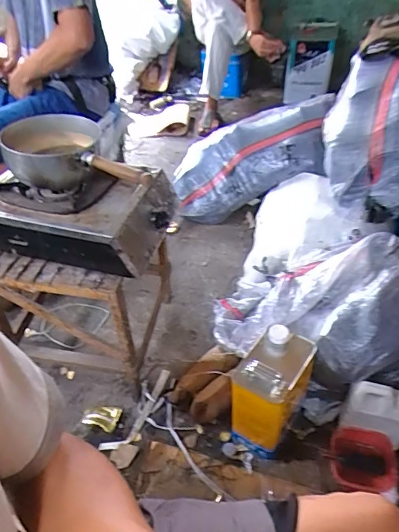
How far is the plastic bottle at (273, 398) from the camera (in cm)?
89.5
